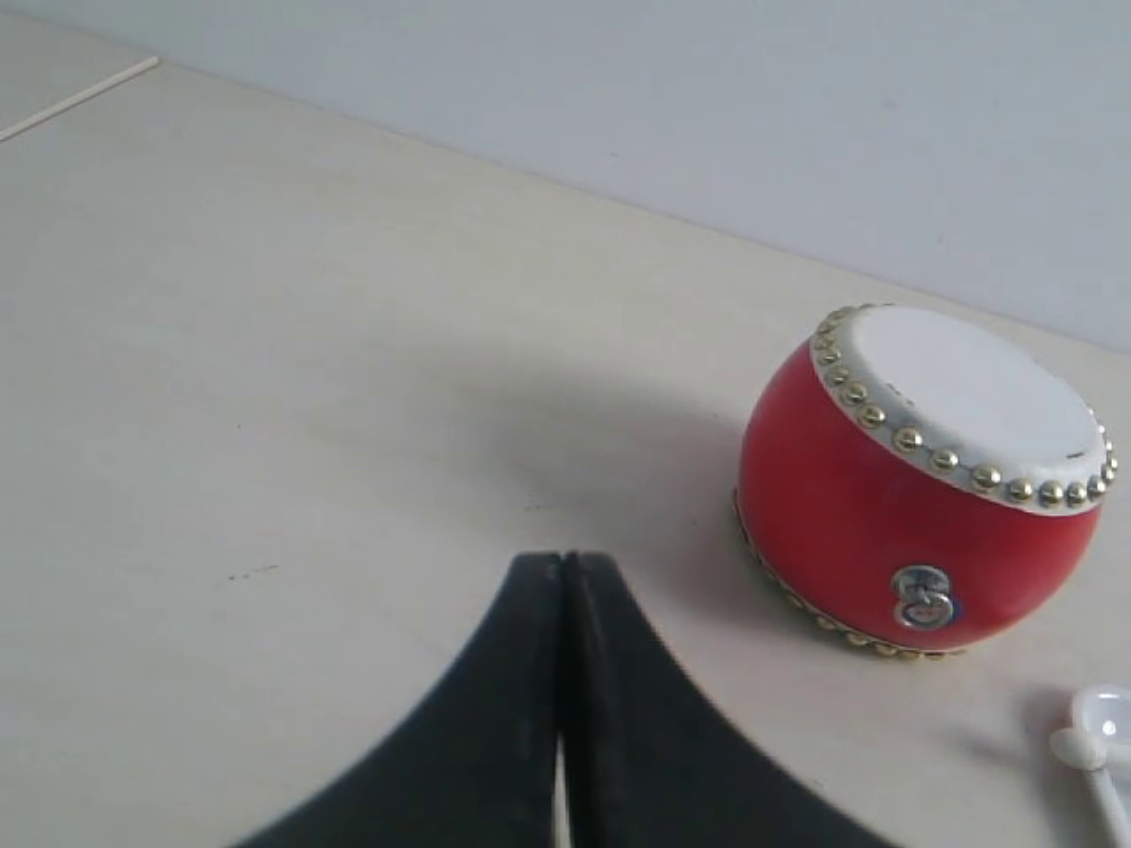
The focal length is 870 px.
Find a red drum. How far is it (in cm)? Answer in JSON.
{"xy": [925, 476], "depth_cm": 30.2}
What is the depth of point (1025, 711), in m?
0.35
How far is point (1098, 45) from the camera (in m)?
0.54
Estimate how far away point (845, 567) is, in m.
0.33
